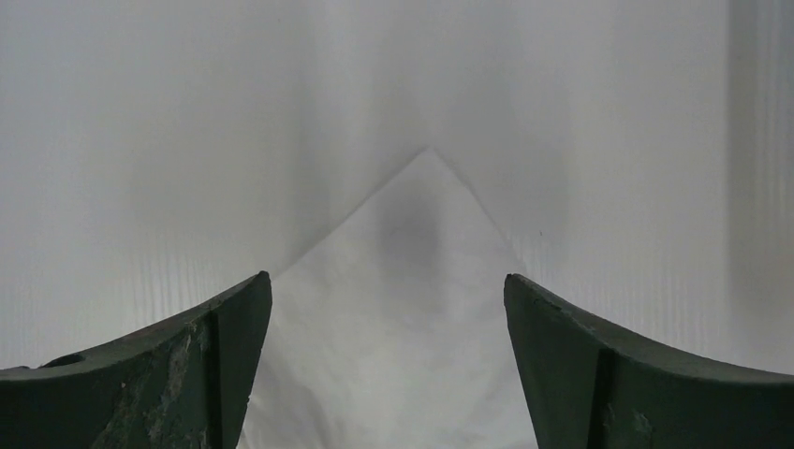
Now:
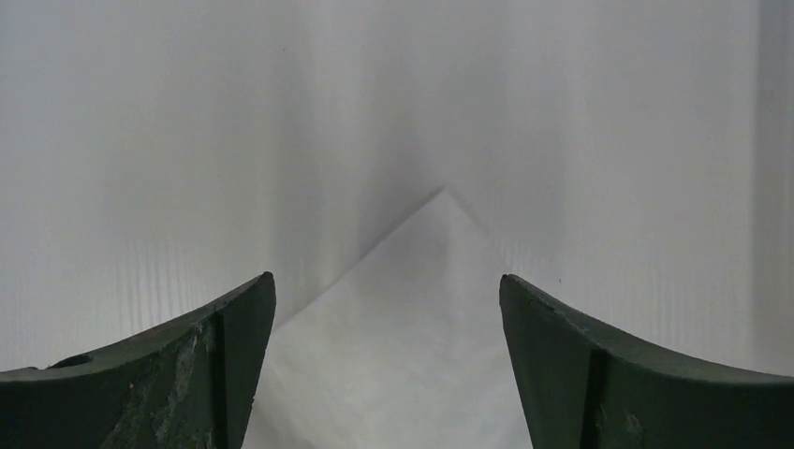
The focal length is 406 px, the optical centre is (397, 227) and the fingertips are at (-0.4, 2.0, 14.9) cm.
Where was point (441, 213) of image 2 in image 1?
[430, 176]
